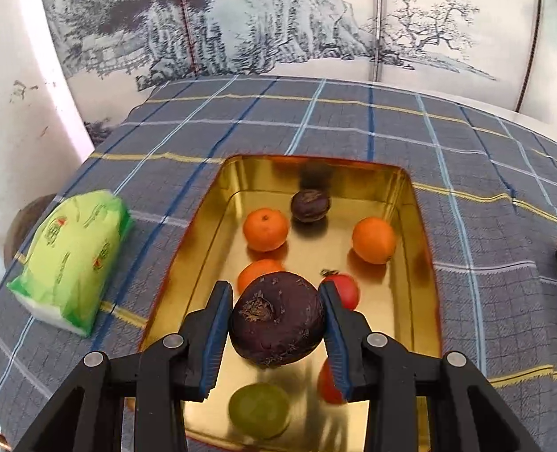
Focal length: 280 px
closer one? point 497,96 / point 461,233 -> point 461,233
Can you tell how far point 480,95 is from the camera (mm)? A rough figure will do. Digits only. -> 571
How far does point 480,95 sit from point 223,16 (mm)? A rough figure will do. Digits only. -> 743
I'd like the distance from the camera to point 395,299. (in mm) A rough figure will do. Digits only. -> 202
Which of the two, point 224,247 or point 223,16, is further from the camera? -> point 223,16
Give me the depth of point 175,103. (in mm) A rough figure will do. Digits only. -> 502
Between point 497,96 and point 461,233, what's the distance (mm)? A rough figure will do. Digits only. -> 680
